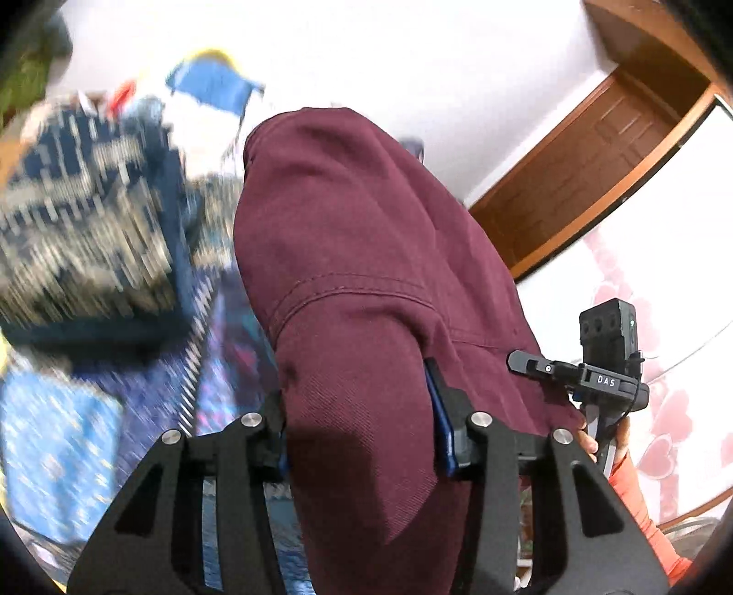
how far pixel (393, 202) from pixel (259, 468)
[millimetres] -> About 140 mm
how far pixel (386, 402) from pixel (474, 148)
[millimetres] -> About 2045 mm
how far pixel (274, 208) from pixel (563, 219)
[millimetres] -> About 1946 mm
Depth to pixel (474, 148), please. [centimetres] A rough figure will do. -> About 167 cm
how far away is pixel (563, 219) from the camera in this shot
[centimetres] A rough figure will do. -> About 147 cm
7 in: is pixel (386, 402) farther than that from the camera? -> No
